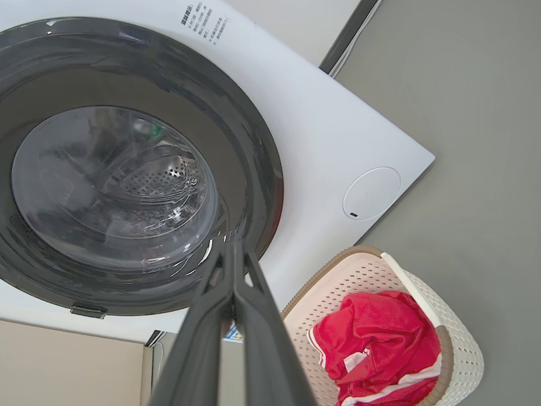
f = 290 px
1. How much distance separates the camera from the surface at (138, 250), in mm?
approx. 545 mm
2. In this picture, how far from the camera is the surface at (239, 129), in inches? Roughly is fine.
approx. 16 in
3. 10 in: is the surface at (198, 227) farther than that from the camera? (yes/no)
yes
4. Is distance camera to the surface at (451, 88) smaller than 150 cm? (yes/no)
yes
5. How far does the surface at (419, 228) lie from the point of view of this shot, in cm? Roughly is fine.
approx. 60 cm
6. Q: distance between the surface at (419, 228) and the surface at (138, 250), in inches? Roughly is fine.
approx. 22 in
